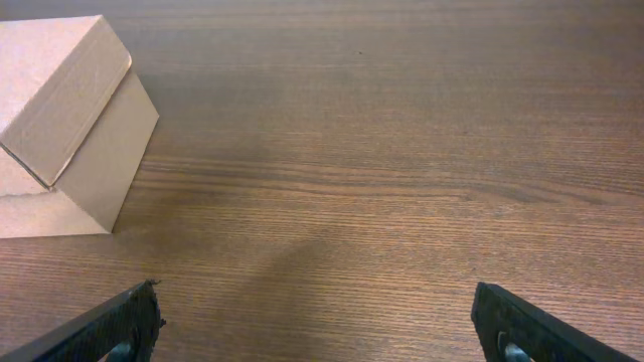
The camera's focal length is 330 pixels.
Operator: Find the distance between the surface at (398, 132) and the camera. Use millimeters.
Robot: 295
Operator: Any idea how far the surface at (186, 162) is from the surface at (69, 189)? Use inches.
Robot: 3.6
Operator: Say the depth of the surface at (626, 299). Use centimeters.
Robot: 19.6
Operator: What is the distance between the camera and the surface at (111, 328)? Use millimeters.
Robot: 73
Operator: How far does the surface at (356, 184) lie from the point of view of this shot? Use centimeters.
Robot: 26.0
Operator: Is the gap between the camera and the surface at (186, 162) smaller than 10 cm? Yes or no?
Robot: No.
